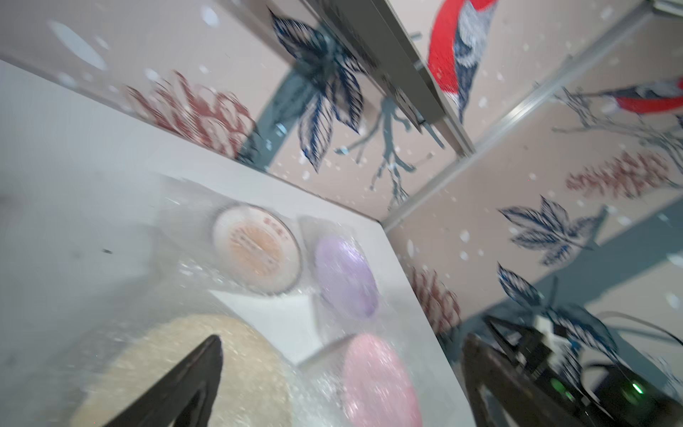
For the spot at (571,49) and the spot at (526,374), whose distance to the camera is larger?
The spot at (571,49).
What's the distance to the spot at (226,212) from the camera position?
41.2 centimeters.
Tell me how far it is between the spot at (226,212) and the spot at (571,49).
102.2 centimeters.
Depth estimate for the spot at (423,384), please.
54.9 centimeters.
Estimate the distance from the camera to the spot at (324,240).
58.0 centimeters.
dist the spot at (423,384) to the spot at (526,374)?
23.6 centimeters.
